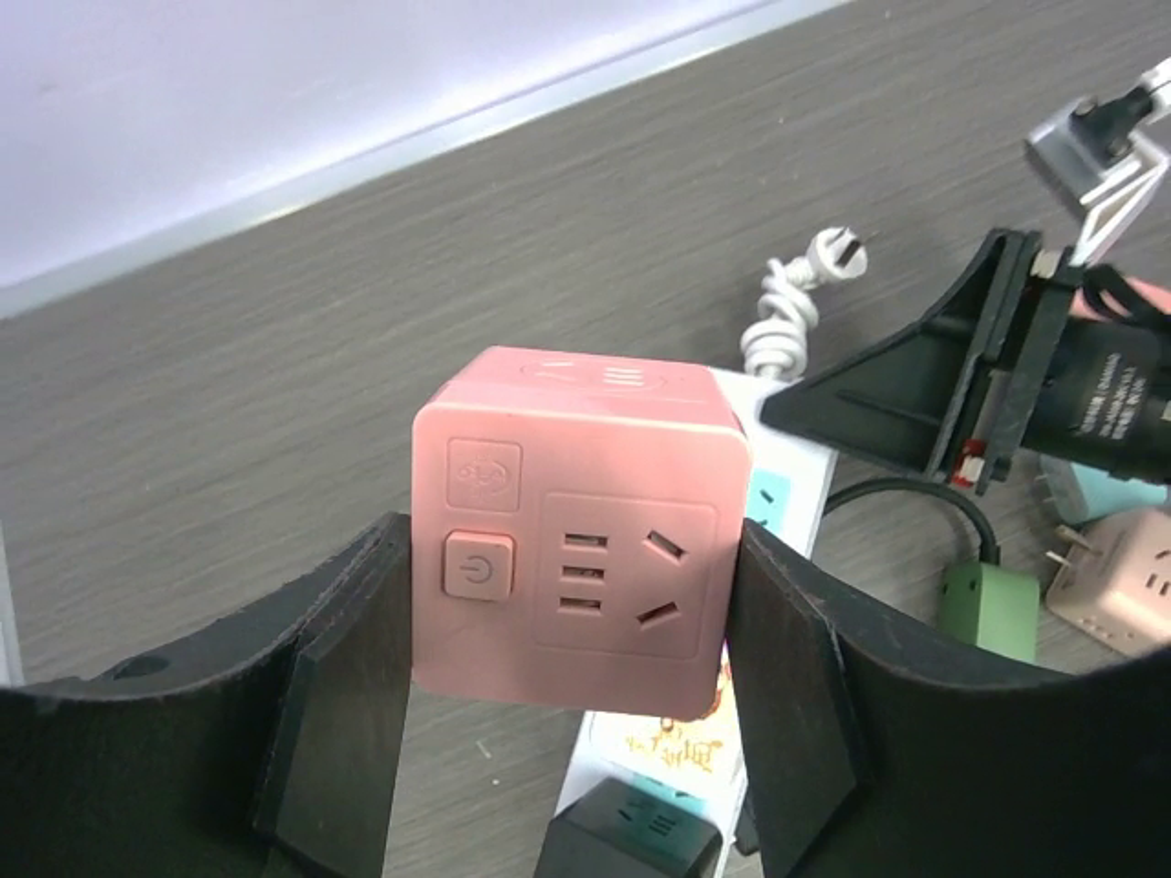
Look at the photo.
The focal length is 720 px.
Suppose the robot picks up the plug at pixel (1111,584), then the pink plug-in adapter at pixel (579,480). Which way does its hand move between the picks, left or right? Left
To start with the rightmost of the two items in the image, which should the arm pick up, the pink plug-in adapter or the plug? The plug
